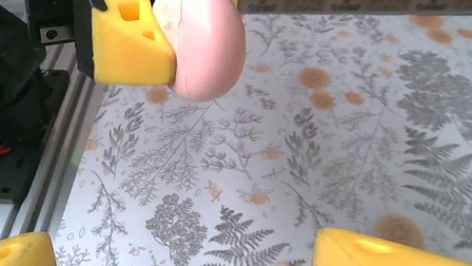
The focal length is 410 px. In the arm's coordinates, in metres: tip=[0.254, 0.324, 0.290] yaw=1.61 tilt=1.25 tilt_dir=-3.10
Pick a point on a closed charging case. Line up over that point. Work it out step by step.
Closed charging case: at (202, 41)
Going straight down, the gripper lands: below the picture
Gap right in the picture ≈ 0.009 m
Gap up in the picture ≈ 0.078 m
Picture right, in the arm's axes = (cos(yaw), sin(yaw)) = (cos(1.61), sin(1.61)) = (-0.039, 0.999)
Picture up, in the arm's axes = (-sin(yaw), cos(yaw)) = (-0.999, -0.039)
Move = gap right × picture right + gap up × picture up = 0.009 × (-0.039, 0.999) + 0.078 × (-0.999, -0.039) = (-0.078, 0.006) m
New position = tip + move = (0.254, 0.324) + (-0.078, 0.006) = (0.176, 0.330) m
Length of the move = √((-0.078)² + 0.006²) = 0.078 m
Lined up before moving (within 0.02 m)? 0.078 ≥ 0.02, so no
